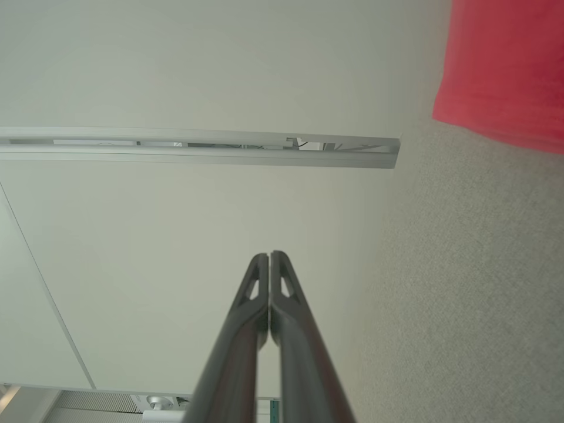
### depth of the surface at column 547, row 91
A: 0.19 metres
B: 0.12 metres
B

### Which lies at the greater depth: the surface at column 68, row 299 or the surface at column 480, row 176?
A: the surface at column 480, row 176
B: the surface at column 68, row 299
B

### Figure out whether the surface at column 540, row 244 or the surface at column 226, row 288 is nearer the camera.
A: the surface at column 540, row 244
B: the surface at column 226, row 288
A

### Estimate how far from the lens the surface at column 555, row 225 is.
A: 0.30 metres
B: 0.15 metres
B

